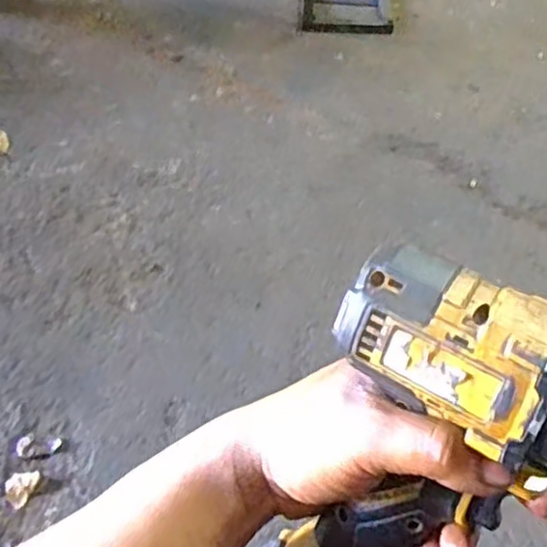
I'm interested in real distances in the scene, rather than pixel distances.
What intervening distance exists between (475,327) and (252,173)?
1.059 meters

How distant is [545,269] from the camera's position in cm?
115.2

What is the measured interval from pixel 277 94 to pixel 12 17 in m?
0.688

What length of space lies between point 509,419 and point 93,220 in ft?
3.437

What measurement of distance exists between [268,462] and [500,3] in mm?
1760

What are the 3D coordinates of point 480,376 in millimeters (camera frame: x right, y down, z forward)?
(80, 38, 260)

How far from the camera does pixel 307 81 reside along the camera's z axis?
151.3 cm

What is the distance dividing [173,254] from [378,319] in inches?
36.33

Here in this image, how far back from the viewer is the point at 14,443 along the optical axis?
3.138 ft

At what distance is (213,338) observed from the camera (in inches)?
42.10

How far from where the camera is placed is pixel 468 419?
0.881 feet

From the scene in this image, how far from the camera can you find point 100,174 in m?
1.292

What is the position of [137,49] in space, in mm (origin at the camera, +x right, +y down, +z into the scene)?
(-315, -530, 1570)

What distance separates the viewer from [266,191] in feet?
4.155

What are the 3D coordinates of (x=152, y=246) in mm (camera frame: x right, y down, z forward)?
(-202, -51, 1183)

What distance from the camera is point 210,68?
154.3cm

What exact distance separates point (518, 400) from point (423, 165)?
3.656ft

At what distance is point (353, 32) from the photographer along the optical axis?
1.622 metres
